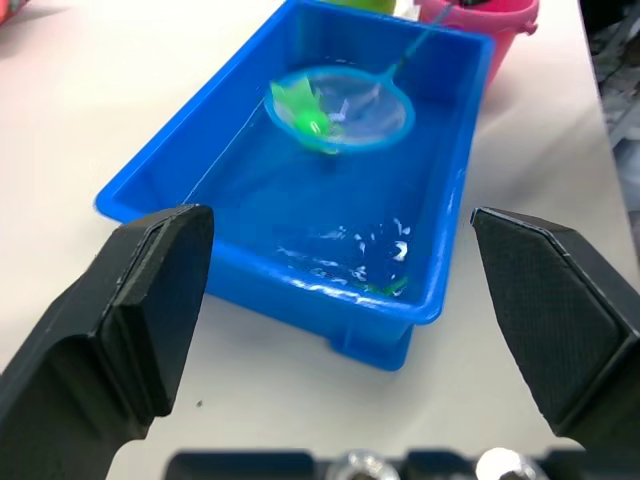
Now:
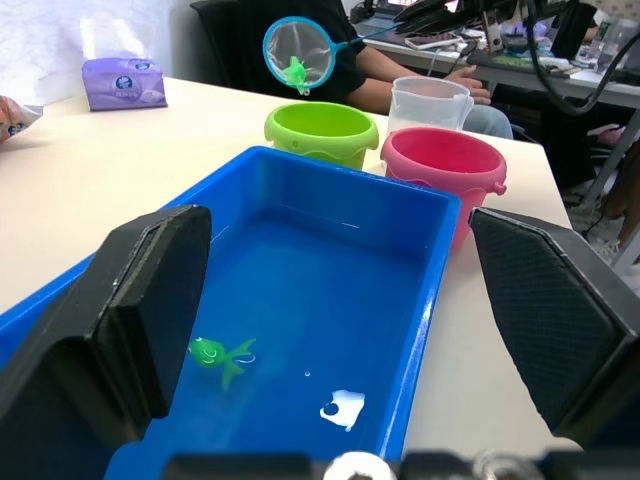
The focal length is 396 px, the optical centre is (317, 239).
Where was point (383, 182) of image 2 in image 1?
[418, 27]
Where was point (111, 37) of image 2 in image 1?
out of view
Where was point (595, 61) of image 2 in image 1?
out of view
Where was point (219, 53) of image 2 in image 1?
out of view
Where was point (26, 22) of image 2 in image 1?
out of view
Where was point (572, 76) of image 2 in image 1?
out of view
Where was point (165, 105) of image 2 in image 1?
out of view
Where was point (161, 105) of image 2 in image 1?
out of view
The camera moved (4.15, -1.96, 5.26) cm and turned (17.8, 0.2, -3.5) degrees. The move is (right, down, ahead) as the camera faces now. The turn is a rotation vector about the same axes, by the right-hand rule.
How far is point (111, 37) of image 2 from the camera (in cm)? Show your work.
Match in image 1: out of view, so can't triangulate
Depth ≈ 73.0 cm
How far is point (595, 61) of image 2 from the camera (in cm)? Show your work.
Match in image 1: out of view, so can't triangulate
Depth ≈ 116.6 cm
